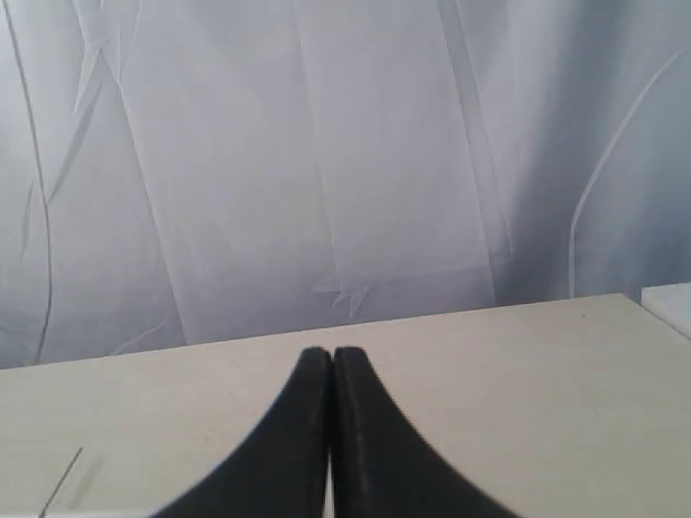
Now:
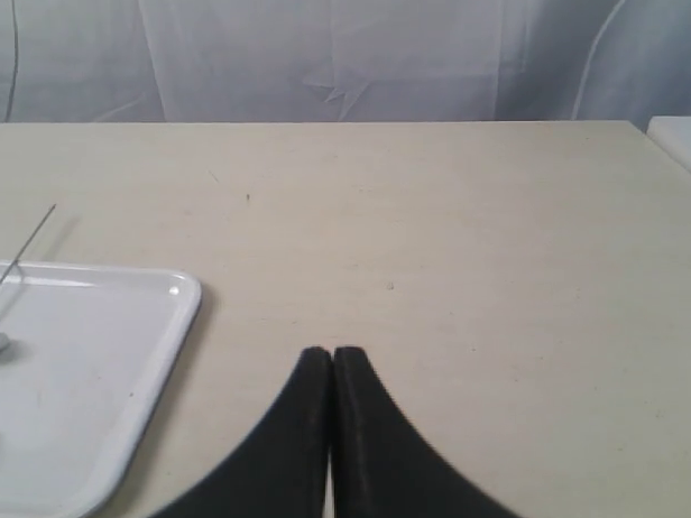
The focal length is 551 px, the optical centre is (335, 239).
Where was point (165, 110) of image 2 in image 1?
[186, 333]
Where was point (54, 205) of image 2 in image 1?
[80, 447]
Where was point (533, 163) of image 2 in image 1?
[538, 348]
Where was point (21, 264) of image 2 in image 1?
[48, 516]
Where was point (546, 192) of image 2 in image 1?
[556, 378]
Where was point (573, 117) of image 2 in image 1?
[570, 294]
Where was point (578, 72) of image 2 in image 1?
[563, 254]
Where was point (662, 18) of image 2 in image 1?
[627, 200]
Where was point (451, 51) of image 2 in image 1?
[442, 248]
